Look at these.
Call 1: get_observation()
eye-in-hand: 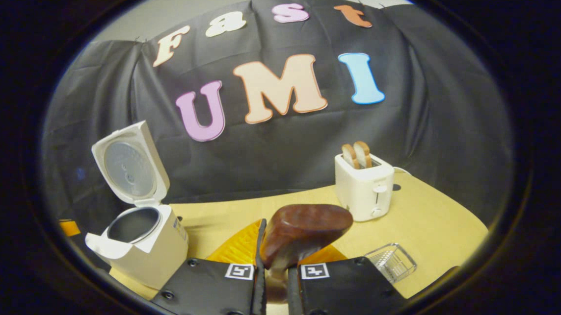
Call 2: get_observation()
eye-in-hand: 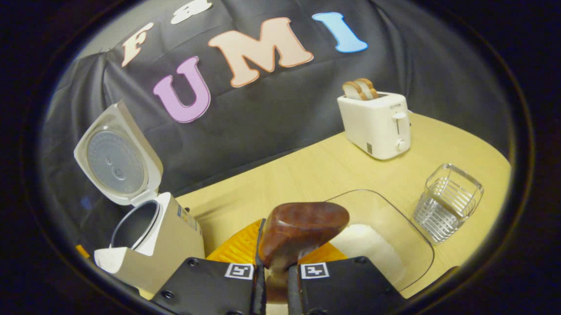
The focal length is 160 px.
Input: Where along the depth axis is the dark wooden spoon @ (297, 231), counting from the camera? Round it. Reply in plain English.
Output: The estimated depth of the dark wooden spoon @ (297, 231) from the camera is 5 centimeters.
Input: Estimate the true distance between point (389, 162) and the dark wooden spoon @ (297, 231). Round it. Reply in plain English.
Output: distance from point (389, 162) to the dark wooden spoon @ (297, 231) is roughly 41 centimeters
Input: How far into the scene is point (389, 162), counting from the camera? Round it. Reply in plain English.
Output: Point (389, 162) is at a depth of 35 centimeters.
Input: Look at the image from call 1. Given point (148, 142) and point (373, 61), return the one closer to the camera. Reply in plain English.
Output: Of point (148, 142) and point (373, 61), the lower depth value goes to point (148, 142).
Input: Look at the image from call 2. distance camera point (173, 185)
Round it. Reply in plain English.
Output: Looking through the camera, point (173, 185) is about 71 centimeters away.
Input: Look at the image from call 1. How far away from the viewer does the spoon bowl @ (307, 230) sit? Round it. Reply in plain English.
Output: The spoon bowl @ (307, 230) appears at a camera distance of 5 centimeters.
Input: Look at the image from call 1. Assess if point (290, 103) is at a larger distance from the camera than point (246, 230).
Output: yes
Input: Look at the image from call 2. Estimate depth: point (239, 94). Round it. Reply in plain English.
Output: Point (239, 94) sits 56 centimeters from the camera.
